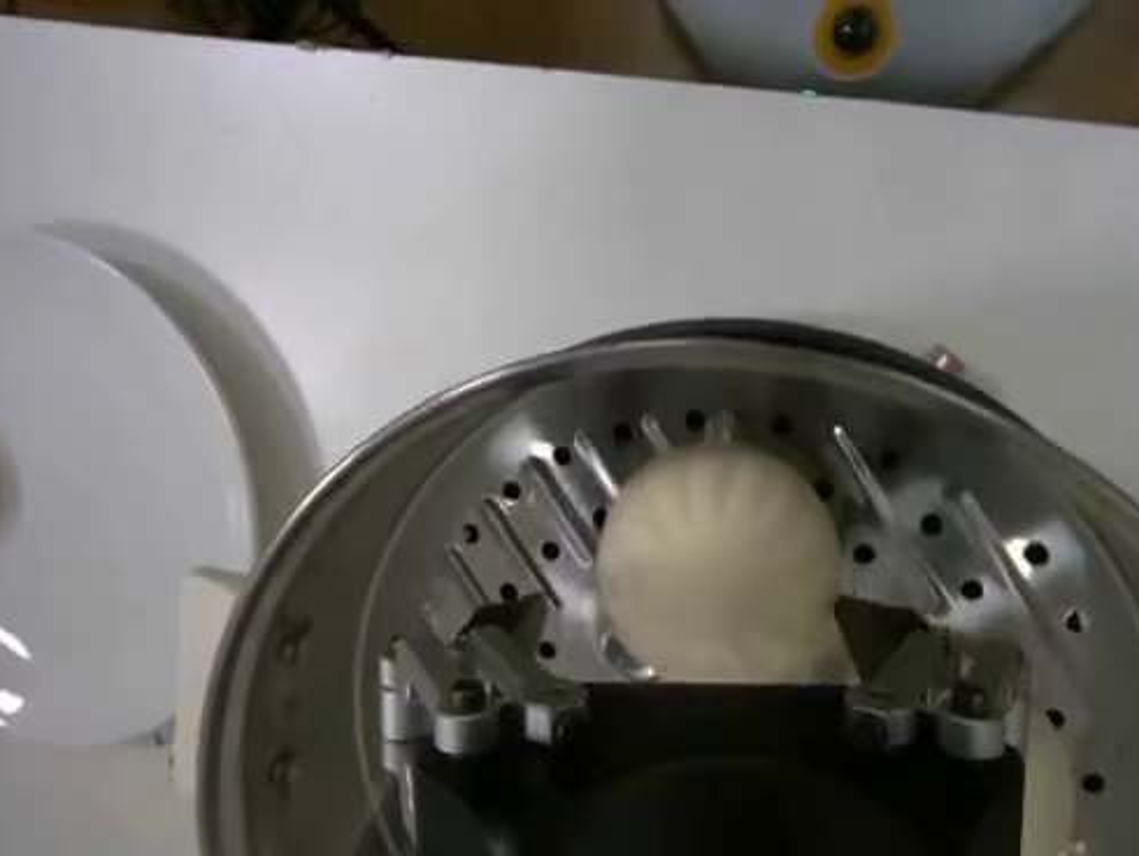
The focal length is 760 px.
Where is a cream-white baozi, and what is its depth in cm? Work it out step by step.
Position in the image: (719, 559)
Edge pixels: (598, 562), (842, 562)
Apparent size = 842 - 598 = 244 px
Physical size: about 7.7 cm
Distance = focal length * physical size / apparent size = 760 * 7.7 / 244 = 24.0 cm
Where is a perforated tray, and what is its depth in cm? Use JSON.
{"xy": [998, 582], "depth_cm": 24.3}
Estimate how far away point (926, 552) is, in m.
0.246
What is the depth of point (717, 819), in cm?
12.5
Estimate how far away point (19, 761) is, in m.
0.528
